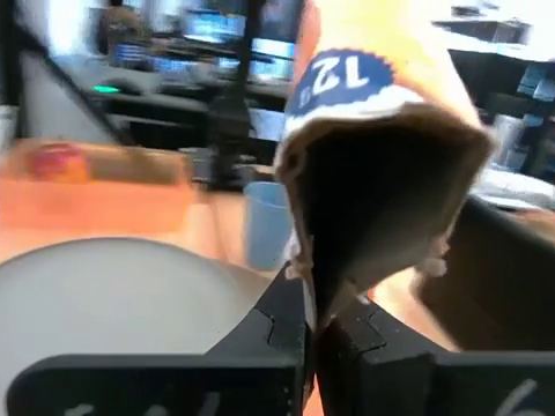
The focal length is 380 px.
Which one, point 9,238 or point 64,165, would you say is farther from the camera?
point 64,165

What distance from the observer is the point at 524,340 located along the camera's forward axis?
0.365 metres

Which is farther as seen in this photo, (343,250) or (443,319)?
(443,319)

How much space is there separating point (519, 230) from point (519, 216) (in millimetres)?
36

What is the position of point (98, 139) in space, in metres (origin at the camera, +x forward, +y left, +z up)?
(0.645, 0.309, 0.119)

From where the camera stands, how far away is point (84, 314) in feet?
1.140

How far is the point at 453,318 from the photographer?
0.448 metres

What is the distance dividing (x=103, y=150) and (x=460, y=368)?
682 millimetres

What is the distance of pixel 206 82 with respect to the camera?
1154 millimetres

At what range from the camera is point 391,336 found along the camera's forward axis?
6.3cm

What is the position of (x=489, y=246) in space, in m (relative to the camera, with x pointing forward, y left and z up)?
(0.415, -0.233, -0.043)

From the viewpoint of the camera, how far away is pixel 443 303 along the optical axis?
46.8 centimetres

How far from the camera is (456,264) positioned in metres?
0.456

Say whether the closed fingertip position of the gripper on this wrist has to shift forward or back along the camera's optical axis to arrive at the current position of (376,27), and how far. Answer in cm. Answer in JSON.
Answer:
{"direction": "back", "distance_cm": 3.7}

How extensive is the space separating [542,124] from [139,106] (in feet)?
14.318

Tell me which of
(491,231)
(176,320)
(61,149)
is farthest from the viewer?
(61,149)

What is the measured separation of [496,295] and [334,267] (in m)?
0.397

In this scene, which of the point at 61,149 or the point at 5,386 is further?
the point at 61,149

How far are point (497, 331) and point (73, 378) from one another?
45.0 cm

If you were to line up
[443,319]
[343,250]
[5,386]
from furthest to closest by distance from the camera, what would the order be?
[443,319]
[5,386]
[343,250]

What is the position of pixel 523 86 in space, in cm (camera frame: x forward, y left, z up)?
(414.3, -269.9, 134.1)

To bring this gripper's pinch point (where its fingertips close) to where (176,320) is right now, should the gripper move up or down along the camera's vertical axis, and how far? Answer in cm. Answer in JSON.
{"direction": "down", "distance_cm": 9.1}

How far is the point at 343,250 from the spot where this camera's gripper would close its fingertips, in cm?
3.5

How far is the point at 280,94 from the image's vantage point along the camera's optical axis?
1132 millimetres

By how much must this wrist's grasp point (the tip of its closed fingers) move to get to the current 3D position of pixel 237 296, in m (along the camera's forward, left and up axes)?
(0.314, 0.055, -0.081)

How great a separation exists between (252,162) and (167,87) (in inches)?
21.35

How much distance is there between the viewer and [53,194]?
47.2cm
